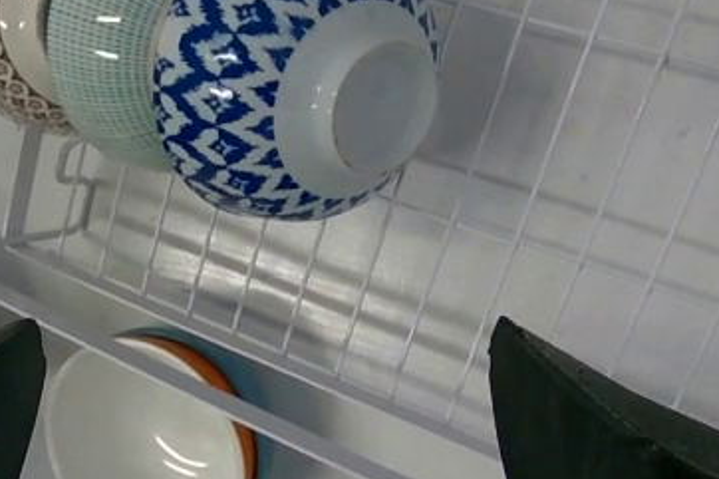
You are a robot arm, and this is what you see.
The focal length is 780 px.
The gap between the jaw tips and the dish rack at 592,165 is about 0.238 m.
